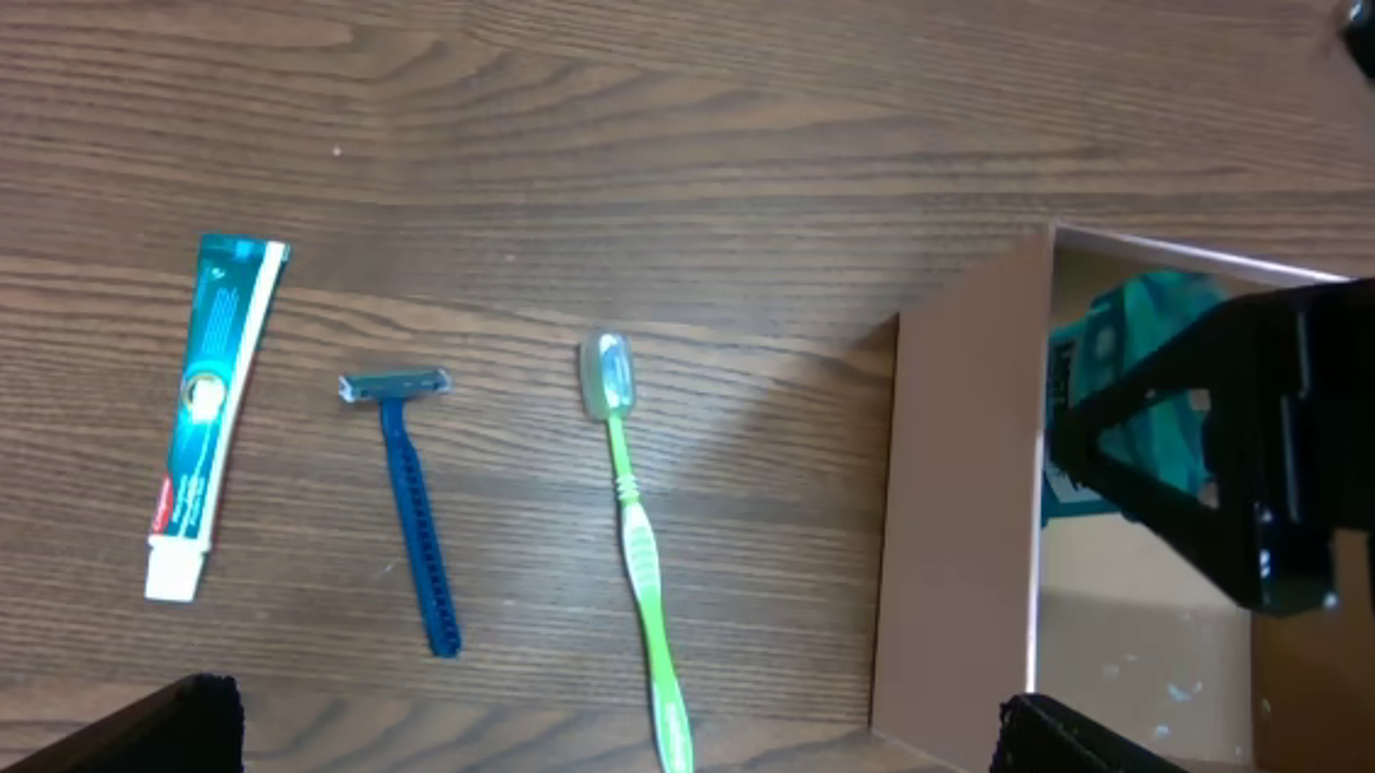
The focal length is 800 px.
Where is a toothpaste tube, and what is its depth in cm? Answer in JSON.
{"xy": [240, 259], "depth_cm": 31.4}
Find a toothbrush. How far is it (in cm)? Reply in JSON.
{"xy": [603, 352], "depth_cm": 31.5}
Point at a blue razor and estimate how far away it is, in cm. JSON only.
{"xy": [386, 388], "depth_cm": 30.9}
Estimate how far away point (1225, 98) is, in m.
0.408
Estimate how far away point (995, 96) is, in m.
0.387
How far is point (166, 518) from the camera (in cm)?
28.5
